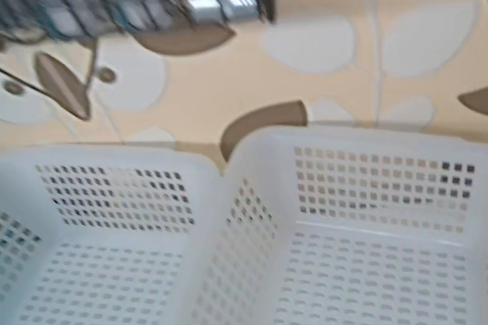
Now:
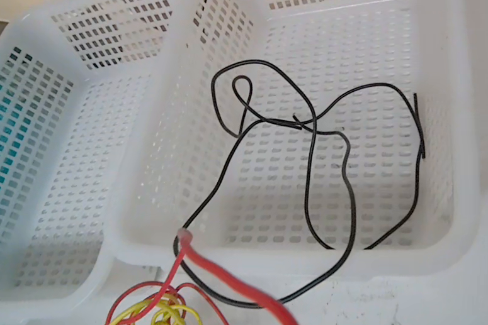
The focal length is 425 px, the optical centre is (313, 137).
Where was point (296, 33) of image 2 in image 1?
[327, 251]
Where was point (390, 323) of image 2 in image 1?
out of view
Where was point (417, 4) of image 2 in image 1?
[475, 259]
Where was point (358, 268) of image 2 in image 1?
out of view
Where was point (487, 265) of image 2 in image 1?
out of view
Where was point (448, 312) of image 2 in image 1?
out of view
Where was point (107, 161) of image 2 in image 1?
out of view
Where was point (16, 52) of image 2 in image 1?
out of view
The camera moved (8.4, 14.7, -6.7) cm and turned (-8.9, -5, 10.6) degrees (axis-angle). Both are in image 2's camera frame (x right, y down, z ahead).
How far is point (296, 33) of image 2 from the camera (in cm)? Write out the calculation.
Match in image 1: (327, 251)
Lens distortion: small, but non-square pixels can throw off triangulation
Estimated depth ≈ 49.3 cm
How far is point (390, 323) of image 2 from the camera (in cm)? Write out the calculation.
Match in image 1: out of view, so can't triangulate
Estimated depth ≈ 32.1 cm
